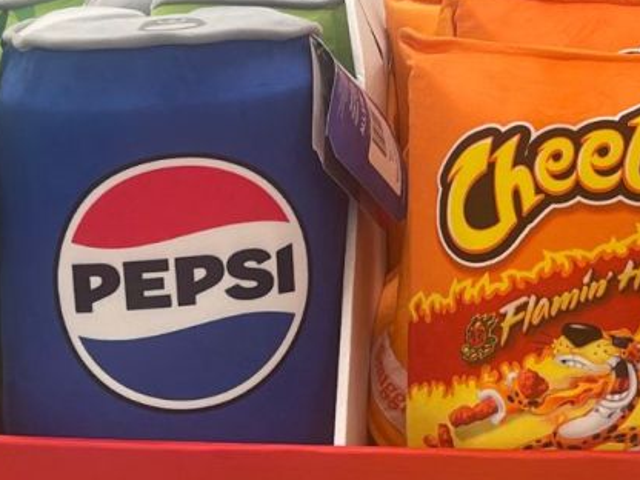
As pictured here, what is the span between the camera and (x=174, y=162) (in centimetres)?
129

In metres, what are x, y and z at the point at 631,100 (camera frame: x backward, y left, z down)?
(-1.33, -0.28, -0.13)

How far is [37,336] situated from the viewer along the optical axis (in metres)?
1.33

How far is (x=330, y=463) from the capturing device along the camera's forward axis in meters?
1.25

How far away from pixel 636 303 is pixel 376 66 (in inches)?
15.6

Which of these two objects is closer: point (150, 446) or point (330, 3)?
point (150, 446)

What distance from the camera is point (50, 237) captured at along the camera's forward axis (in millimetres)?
1317

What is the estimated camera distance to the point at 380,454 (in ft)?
4.07

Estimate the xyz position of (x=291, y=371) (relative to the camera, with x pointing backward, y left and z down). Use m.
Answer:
(-1.34, 0.03, 0.12)

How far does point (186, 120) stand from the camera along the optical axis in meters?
1.28

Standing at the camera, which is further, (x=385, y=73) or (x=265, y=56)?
(x=385, y=73)

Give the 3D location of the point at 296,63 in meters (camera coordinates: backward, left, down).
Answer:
(-1.31, 0.02, -0.16)

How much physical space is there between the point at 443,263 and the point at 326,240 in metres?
0.11

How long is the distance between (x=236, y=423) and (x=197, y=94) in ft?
0.98

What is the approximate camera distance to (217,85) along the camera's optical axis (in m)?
1.29

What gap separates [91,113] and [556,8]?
522 mm

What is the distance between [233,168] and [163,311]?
0.46ft

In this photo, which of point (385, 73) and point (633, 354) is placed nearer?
point (633, 354)

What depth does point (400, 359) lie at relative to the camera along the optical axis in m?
1.42

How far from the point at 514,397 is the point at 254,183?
30 cm

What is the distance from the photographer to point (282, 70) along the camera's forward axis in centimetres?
131
